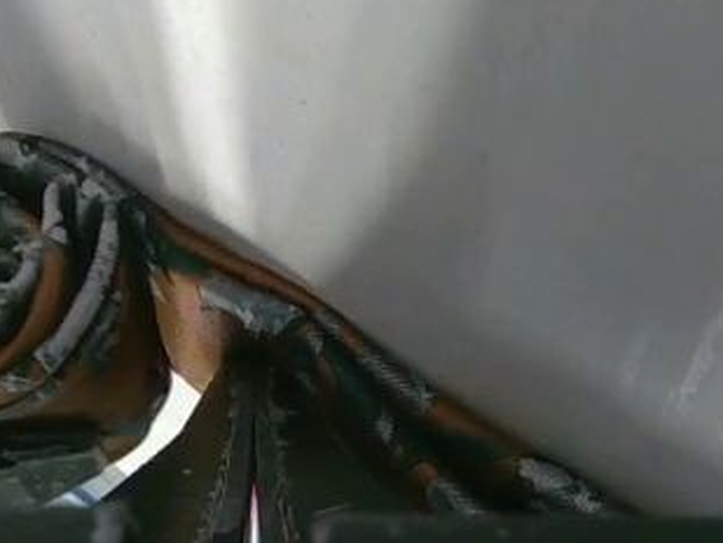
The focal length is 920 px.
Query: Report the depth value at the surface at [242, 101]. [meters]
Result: ~0.106 meters
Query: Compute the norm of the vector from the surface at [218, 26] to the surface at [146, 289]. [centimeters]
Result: ~5.3 centimeters
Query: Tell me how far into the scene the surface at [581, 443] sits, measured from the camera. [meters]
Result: ~0.108 meters
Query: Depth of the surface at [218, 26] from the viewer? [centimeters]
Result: ~9.9 centimeters
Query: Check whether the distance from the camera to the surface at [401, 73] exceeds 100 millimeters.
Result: No
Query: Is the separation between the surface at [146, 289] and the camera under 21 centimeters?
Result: Yes
